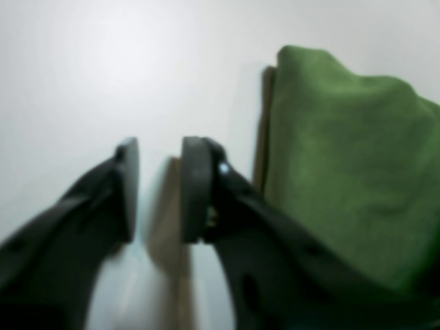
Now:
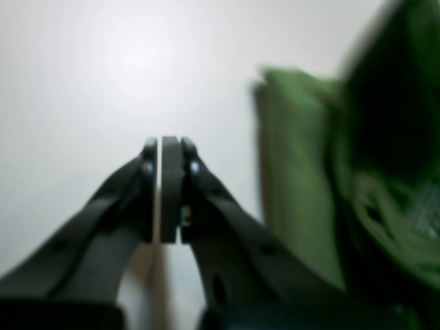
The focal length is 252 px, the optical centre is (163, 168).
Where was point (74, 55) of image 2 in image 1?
out of view
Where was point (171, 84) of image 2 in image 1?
[114, 52]
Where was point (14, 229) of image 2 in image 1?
out of view
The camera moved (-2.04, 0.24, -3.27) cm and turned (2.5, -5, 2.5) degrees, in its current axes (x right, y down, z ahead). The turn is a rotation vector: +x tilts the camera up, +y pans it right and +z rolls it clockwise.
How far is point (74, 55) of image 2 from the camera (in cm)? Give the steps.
Match in image 1: out of view, so can't triangulate
Depth by eye ~ 14.8 cm
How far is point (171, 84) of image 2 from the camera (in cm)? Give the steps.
Match in image 1: (114, 52)
Lens distortion: small
Without the rotation = (114, 52) rotated by (-2.5, 5, -2.5) degrees = (133, 68)
Shift in x = 133 - 171 = -38 px
Pixels from centre = 133 - 163 = -30 px
Depth = (focal length * move right - pixels from centre * move ahead) / shift = (252 * (-2.04) - (-30) * (-3.27)) / (-38) = (-514.08 - 98.1) / (-38) = -612.18 / (-38) = 16.1 cm
